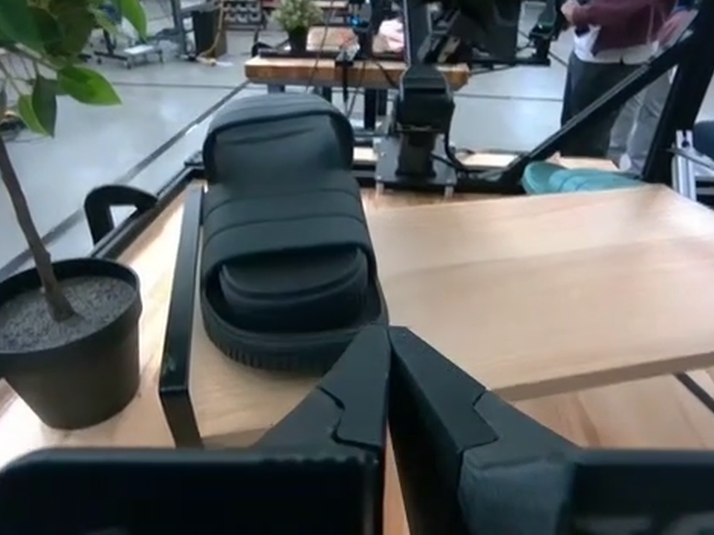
Query: Give the depth of the black slide at pixel (x=290, y=284) relative to the camera.
Result: 225 mm
Query: I'd like to know the width of the black slide at pixel (x=290, y=284).
Result: 86 mm
